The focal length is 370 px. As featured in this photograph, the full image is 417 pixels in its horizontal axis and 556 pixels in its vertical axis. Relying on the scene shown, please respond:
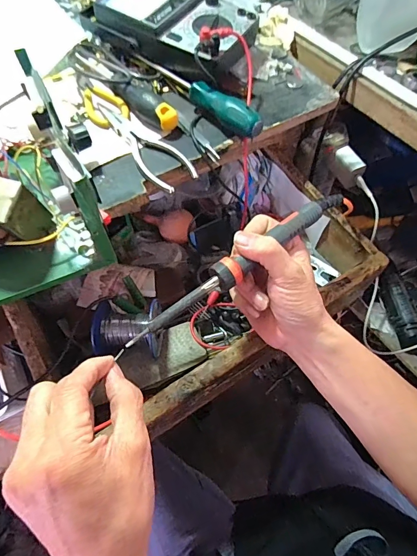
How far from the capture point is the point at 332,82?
478 millimetres

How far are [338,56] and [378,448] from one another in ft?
1.489

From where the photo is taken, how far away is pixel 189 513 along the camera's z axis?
1.652 feet

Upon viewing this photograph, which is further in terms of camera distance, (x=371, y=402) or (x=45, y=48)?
(x=45, y=48)

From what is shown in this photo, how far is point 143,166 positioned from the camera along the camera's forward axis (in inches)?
14.58

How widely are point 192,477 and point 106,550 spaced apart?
37.9 centimetres

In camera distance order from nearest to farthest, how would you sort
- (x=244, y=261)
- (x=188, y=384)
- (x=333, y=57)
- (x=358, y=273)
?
(x=244, y=261)
(x=188, y=384)
(x=358, y=273)
(x=333, y=57)

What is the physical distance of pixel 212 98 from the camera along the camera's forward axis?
0.395m

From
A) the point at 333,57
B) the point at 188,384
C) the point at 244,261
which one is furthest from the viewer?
the point at 333,57

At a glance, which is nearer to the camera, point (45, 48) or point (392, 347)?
point (45, 48)

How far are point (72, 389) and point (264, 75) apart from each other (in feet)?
1.377

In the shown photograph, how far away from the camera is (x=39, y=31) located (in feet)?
1.476

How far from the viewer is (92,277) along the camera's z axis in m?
0.461

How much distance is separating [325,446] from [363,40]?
21.94 inches

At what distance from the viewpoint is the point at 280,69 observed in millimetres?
464

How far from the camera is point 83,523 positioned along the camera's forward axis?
20.5 cm

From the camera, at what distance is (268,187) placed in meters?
0.544

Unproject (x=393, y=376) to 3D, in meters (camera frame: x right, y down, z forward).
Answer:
(0.171, 0.091, 0.345)

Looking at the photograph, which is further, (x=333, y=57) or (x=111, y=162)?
(x=333, y=57)

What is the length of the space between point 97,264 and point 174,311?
7.9 centimetres

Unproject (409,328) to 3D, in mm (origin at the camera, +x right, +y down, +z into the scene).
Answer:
(355, 90, 658)

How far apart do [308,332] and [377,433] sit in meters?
0.113

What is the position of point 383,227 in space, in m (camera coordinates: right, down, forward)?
(0.354, -0.104, 0.754)
